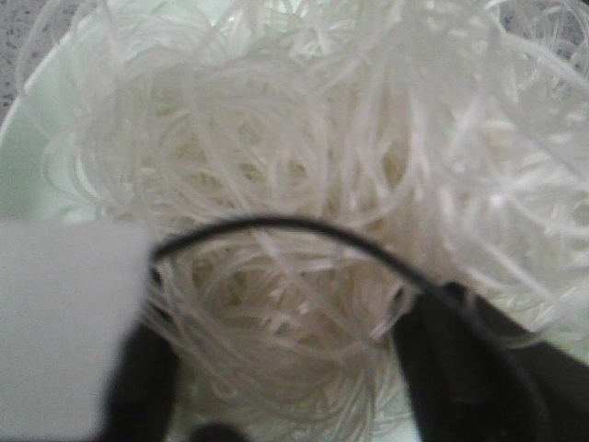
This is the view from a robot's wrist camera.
Where along the depth axis is the point at (x=481, y=227), counting from the camera? Use m. -> around 0.12 meters
What's the extra depth of the point at (x=98, y=195) beyond the point at (x=18, y=239)? Use m. -> around 0.02 meters
Check which of the point at (x=356, y=419) and the point at (x=29, y=425) is farther from the camera. -> the point at (x=356, y=419)
How far away does the point at (x=167, y=251) sit from the point where this was shot? Use m. -> around 0.11 meters
Where along the depth axis is the point at (x=132, y=299), counting from the camera? Use m. -> around 0.10 meters
Measure the straight-line distance from the point at (x=18, y=239) to the point at (x=29, y=425). Use m. -> around 0.05 meters
If I drew a straight line from the point at (x=98, y=195) to the point at (x=356, y=419), how long would it be? Use m. -> around 0.09 meters
Kindly provide the distance between the point at (x=132, y=299) and the point at (x=481, y=227). Use m. -> around 0.09 meters
